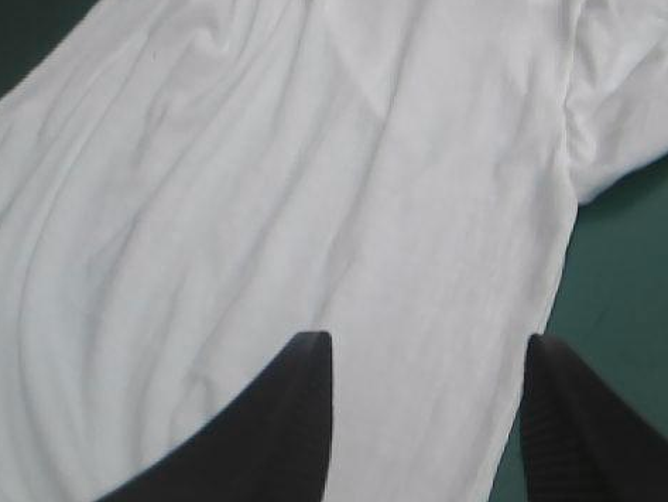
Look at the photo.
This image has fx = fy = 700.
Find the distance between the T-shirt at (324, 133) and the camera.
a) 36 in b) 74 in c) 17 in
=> c
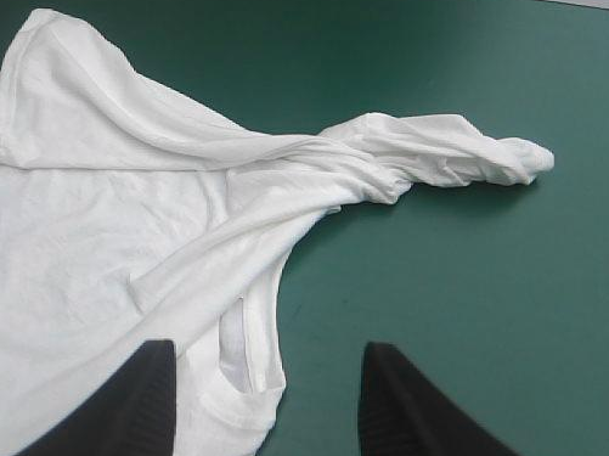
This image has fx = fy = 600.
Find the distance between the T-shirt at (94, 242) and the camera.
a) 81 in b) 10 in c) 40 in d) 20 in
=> d
